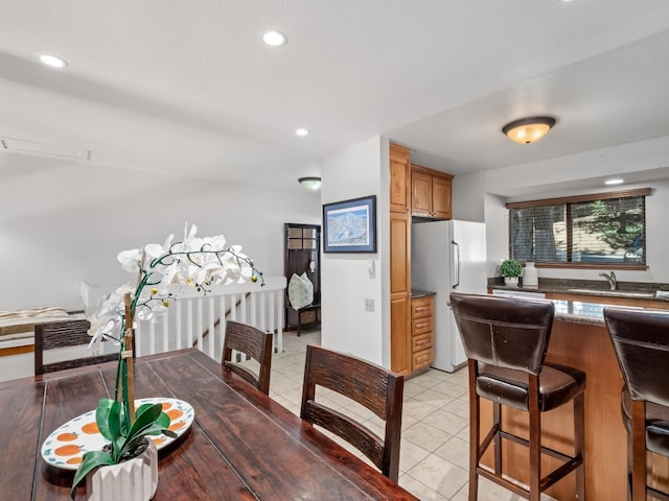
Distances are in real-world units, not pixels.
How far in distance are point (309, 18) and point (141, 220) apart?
3.88 metres

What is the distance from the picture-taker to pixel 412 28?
5.32 feet

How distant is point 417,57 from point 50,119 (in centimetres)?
289

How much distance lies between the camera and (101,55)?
1.83 metres

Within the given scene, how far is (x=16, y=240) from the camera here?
3662 millimetres

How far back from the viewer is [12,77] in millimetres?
2055

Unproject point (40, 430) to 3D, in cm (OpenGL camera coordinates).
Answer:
(-92, -57, -104)

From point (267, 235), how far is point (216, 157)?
1.99m

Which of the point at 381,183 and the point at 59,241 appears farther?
the point at 59,241

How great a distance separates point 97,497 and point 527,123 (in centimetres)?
322

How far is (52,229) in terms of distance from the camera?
3.86 metres

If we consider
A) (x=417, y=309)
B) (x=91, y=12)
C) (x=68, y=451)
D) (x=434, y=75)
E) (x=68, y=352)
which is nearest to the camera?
(x=68, y=451)

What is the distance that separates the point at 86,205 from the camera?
405cm

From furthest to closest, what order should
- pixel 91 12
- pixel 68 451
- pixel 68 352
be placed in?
pixel 68 352
pixel 91 12
pixel 68 451

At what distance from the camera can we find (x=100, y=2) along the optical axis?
143 cm

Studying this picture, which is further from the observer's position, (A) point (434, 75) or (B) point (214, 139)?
(B) point (214, 139)

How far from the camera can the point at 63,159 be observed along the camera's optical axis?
3799 millimetres

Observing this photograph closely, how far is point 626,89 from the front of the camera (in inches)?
87.8

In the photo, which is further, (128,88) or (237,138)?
(237,138)

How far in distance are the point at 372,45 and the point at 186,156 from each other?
108 inches

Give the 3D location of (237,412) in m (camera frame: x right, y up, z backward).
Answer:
(-0.34, -0.56, -1.15)

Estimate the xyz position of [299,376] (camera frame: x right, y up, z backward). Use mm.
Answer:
(-382, -1373, -3607)

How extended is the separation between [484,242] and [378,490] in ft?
12.5
